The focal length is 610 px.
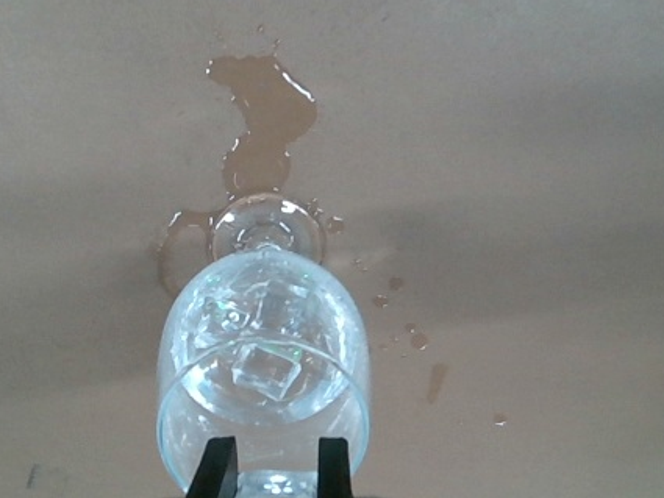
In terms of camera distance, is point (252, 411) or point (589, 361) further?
point (589, 361)

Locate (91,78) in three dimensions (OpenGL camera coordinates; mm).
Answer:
(-135, 95, -333)

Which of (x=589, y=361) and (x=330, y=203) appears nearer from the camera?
(x=330, y=203)

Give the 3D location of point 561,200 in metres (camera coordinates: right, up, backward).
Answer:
(0.142, 0.030, -0.377)

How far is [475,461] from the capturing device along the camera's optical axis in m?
0.426

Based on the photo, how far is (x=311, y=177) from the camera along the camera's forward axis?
1.179 ft

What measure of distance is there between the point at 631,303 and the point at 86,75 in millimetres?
366

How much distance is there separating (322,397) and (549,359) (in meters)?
0.287

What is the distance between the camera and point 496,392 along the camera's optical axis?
412mm

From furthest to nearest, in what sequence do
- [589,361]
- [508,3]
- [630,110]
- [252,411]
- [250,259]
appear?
[589,361] → [630,110] → [508,3] → [250,259] → [252,411]

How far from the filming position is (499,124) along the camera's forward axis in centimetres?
36.0

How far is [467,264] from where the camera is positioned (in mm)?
383

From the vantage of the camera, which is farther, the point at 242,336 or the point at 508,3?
the point at 508,3

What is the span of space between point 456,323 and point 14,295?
27.8 cm

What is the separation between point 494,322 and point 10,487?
34.4 centimetres

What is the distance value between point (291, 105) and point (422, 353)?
180mm

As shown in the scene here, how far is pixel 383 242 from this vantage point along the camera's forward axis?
37.5 cm

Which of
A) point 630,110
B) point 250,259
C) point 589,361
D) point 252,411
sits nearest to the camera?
point 252,411

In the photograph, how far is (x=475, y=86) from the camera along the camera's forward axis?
0.353m

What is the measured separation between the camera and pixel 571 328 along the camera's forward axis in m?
0.403

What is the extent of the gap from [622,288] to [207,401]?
32.4 centimetres

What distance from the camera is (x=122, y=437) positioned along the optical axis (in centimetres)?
39.7

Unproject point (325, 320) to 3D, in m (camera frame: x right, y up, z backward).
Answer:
(-0.002, -0.021, -0.176)
